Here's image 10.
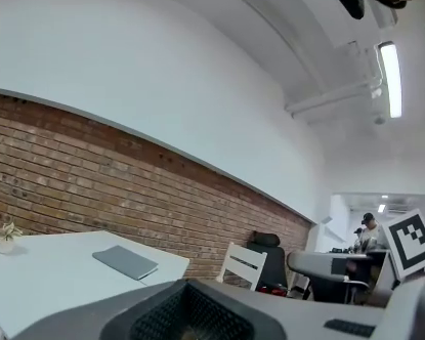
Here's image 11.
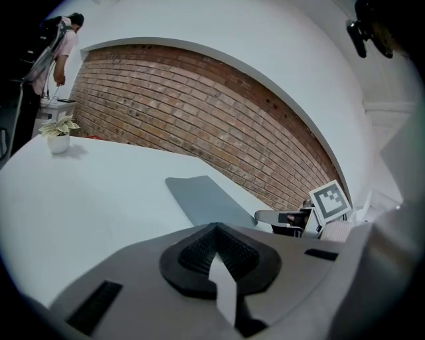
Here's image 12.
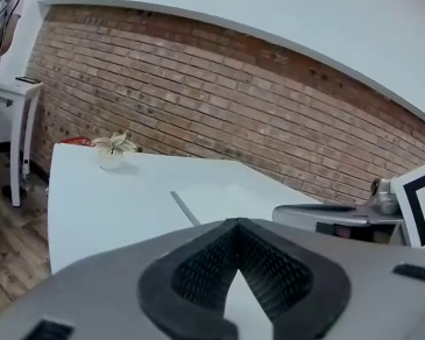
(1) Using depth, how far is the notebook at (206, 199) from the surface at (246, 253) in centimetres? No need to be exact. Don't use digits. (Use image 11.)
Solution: twenty centimetres
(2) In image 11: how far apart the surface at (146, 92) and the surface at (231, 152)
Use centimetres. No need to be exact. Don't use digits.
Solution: seventy-eight centimetres
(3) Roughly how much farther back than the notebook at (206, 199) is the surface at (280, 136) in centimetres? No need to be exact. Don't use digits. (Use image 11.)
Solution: forty-three centimetres
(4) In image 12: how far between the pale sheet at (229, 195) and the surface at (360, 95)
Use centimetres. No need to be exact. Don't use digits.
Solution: one hundred one centimetres
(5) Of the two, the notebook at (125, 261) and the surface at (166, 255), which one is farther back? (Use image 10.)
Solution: the surface at (166, 255)
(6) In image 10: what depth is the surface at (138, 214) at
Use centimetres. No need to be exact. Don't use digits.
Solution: ninety-five centimetres
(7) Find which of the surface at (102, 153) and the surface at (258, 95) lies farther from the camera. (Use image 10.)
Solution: the surface at (258, 95)
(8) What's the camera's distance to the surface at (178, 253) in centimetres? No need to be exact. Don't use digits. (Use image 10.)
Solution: one hundred nine centimetres
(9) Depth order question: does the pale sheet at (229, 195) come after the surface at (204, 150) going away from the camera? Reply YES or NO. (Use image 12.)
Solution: NO
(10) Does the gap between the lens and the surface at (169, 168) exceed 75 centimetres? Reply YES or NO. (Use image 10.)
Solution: YES
